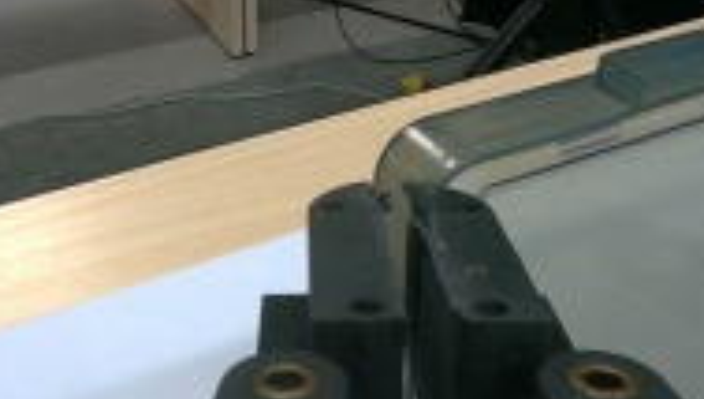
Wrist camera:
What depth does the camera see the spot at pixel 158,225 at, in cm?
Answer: 36.3 centimetres
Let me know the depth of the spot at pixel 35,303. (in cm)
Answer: 32.1 centimetres
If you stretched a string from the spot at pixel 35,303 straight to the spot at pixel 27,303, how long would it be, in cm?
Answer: 0.3 centimetres
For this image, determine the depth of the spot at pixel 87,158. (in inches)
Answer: 56.0 inches
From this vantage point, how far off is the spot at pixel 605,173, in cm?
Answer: 14.7 centimetres
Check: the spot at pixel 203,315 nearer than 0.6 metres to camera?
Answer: yes
